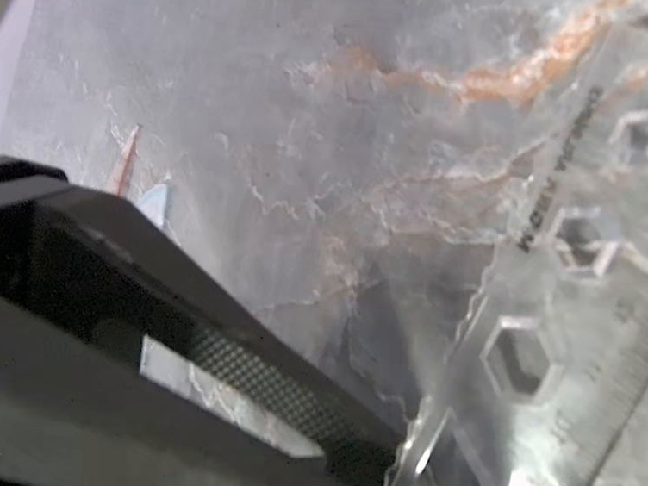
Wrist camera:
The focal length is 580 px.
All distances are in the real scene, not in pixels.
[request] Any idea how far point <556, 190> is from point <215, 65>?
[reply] 5.9 in
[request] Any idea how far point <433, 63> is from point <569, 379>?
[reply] 2.7 in
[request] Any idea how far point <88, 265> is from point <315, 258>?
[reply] 2.2 in
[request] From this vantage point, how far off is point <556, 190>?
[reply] 3.7 in
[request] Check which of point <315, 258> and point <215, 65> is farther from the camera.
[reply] point <215, 65>
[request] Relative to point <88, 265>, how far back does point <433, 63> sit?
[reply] 0.8 in
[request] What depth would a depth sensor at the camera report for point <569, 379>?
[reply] 3.4 in
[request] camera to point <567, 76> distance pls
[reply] 3.8 in
